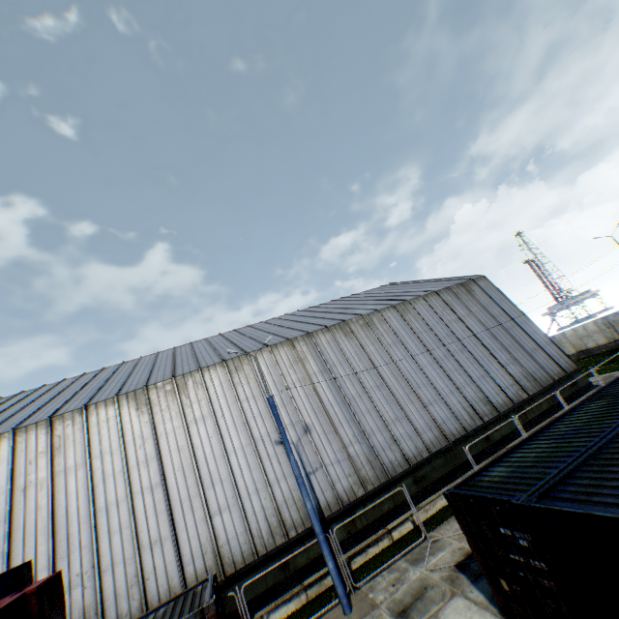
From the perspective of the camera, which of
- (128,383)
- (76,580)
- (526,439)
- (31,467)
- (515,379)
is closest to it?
(526,439)

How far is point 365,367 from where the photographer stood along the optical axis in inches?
784

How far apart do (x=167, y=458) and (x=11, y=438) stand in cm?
733

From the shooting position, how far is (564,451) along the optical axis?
26.9ft

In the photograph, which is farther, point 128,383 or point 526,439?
point 128,383

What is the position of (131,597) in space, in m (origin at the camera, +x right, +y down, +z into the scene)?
(-6.95, 11.20, 12.05)

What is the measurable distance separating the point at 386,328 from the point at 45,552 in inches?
810

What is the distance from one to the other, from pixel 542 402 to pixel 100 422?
86.5 ft

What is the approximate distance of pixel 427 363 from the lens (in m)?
20.8

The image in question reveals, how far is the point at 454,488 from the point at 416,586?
4700mm

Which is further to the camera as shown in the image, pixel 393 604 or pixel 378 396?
pixel 378 396

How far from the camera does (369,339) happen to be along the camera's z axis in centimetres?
2127

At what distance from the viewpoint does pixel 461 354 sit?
21672 mm

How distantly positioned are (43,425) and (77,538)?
5.67 metres

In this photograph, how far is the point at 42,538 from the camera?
41.7ft

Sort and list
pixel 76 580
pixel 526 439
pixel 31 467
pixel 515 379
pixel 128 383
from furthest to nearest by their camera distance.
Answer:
1. pixel 515 379
2. pixel 128 383
3. pixel 31 467
4. pixel 76 580
5. pixel 526 439

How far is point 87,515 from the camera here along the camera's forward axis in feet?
43.9

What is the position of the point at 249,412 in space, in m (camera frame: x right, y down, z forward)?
(-3.33, 5.67, 17.05)

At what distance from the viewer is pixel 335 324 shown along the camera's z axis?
21.6 meters

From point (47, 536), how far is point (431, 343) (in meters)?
22.5

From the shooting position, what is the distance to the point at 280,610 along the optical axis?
12.1 m

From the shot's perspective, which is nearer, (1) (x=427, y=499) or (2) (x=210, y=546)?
(2) (x=210, y=546)

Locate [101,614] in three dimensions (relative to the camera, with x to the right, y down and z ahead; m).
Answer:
(-7.79, 11.41, 11.57)
